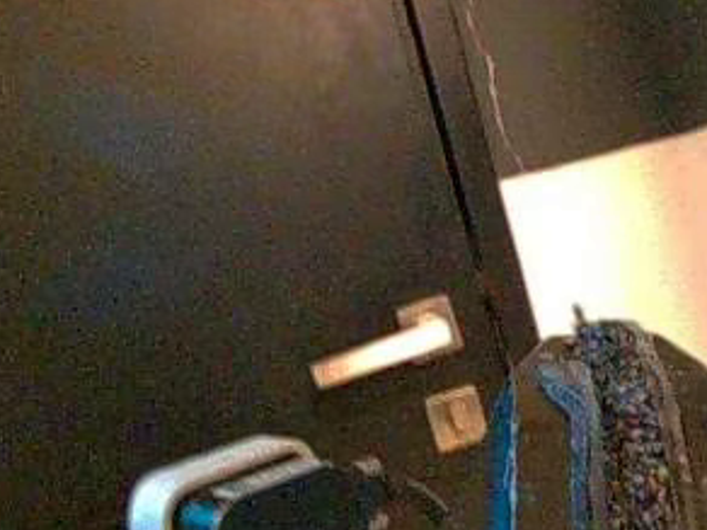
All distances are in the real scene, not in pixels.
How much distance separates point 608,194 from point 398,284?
218mm

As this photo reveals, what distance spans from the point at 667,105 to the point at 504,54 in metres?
0.176

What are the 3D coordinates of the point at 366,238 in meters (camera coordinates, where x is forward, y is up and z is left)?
(0.887, 0.024, -0.014)

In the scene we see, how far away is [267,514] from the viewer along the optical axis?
22.7cm

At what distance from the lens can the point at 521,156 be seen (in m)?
0.895

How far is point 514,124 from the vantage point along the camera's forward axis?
35.17 inches

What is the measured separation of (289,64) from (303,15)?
4.5 cm

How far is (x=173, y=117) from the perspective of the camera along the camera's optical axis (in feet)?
2.829

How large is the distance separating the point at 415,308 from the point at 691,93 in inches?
12.80

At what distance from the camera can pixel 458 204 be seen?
893 mm

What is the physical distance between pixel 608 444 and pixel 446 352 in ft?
2.691

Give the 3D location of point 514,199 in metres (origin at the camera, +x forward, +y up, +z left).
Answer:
(0.902, 0.061, -0.150)

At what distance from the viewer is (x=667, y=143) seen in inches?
36.11

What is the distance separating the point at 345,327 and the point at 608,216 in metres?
0.269

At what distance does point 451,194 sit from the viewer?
0.890m

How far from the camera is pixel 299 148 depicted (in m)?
0.878

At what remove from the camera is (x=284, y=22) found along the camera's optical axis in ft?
2.859

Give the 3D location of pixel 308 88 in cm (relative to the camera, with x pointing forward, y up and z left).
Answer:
(87.7, 15.6, 3.7)
